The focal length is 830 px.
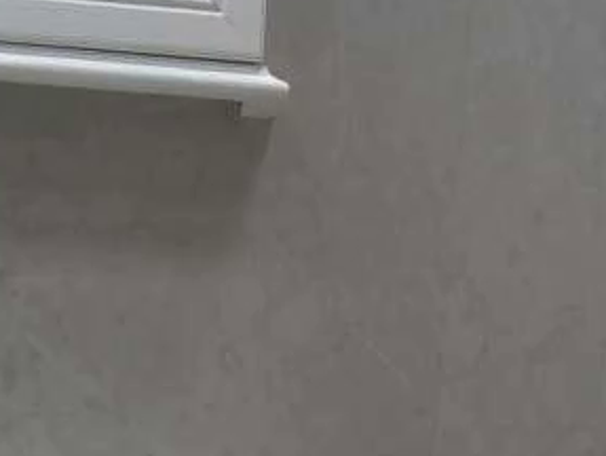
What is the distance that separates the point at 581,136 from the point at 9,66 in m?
0.480

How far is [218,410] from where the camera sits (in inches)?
28.25

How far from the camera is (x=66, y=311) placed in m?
0.702

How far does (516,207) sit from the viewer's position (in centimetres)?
74.3

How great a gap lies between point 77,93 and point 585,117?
44.1 centimetres

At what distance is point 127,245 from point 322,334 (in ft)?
0.609

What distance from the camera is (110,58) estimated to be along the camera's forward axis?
601 mm

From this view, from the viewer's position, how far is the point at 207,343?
0.716 meters

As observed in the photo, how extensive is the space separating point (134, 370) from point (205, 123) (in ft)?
0.727

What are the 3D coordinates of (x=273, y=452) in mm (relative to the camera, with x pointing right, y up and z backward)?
(-27, -204, -723)

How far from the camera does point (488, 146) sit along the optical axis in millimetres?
739

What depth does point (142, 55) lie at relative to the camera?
60.5cm

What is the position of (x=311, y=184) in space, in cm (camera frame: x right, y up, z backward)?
(0.7, 3.5, -72.3)

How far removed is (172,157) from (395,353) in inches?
10.28

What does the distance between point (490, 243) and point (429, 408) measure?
15.9cm

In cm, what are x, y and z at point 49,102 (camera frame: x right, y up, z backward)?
(-21.0, 10.2, -69.9)

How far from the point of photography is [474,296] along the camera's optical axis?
0.741m

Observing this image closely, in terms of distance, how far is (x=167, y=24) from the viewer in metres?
0.598
